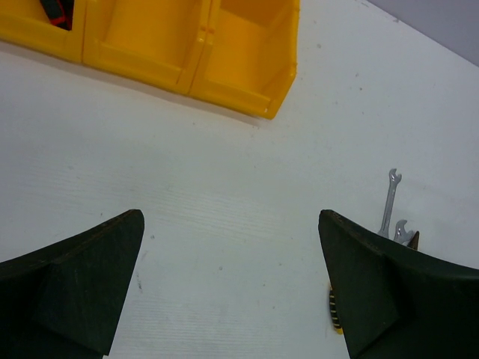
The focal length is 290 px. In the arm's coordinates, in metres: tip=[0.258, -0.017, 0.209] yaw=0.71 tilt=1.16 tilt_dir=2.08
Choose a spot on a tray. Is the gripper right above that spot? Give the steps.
Tray: pixel (186, 52)
Where the gripper would land: (163, 237)
Offset right in the image ≈ 0.007 m
Offset up in the image ≈ 0.217 m
Image right, in the arm's axes = (cos(yaw), sin(yaw)) = (cos(0.71), sin(0.71)) = (0.758, 0.652)
Image up, in the arm's axes = (-sin(yaw), cos(yaw)) = (-0.652, 0.758)
Move = offset right × image right + offset up × image up = 0.007 × (0.758, 0.652) + 0.217 × (-0.652, 0.758) = (-0.136, 0.169) m
New position = tip + move = (0.258, -0.017) + (-0.136, 0.169) = (0.122, 0.152) m
Distance to move = √((-0.136)² + 0.169²) = 0.217 m
Lined up (within 0.02 m)? 0.217 ≥ 0.02, so no
